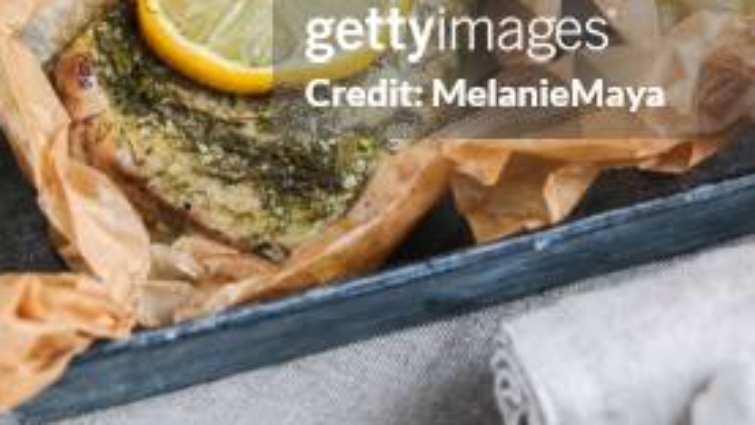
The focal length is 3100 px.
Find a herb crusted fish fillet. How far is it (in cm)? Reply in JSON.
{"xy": [233, 132], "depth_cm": 63.5}
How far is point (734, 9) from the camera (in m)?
0.659
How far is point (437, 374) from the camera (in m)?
0.618
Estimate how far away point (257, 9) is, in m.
0.645
